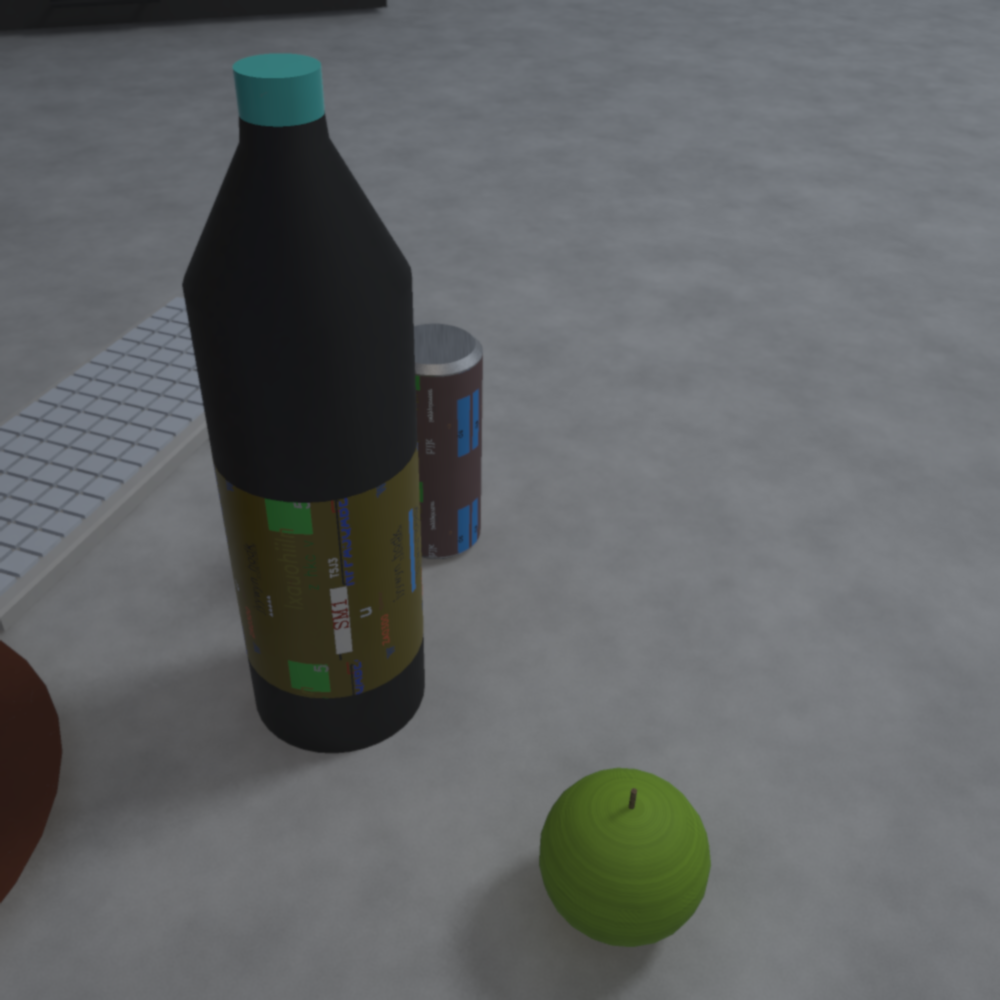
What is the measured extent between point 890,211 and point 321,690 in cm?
85.0

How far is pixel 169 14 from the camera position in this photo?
1575 millimetres

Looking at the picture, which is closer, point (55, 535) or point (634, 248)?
point (55, 535)

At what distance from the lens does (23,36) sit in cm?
153.0

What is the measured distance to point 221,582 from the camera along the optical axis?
0.61 metres

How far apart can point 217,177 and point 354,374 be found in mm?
811

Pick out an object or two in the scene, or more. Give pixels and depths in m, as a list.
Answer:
- can [448,438]: 0.579 m

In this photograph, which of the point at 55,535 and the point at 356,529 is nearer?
the point at 356,529

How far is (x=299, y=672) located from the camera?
48.5 centimetres

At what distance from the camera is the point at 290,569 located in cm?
44.7

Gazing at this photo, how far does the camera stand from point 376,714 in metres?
0.51

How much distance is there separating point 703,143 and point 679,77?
0.858 ft

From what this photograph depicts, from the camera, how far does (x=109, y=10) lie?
1.55 m

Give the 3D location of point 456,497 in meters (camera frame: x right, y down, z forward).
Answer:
(-0.025, -0.001, 0.606)

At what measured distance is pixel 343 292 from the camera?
1.249 feet

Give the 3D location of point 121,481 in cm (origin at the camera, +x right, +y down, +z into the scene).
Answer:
(-23.7, -1.2, 66.5)

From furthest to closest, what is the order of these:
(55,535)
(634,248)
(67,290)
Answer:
(634,248) > (67,290) > (55,535)

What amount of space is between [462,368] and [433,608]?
13.9cm
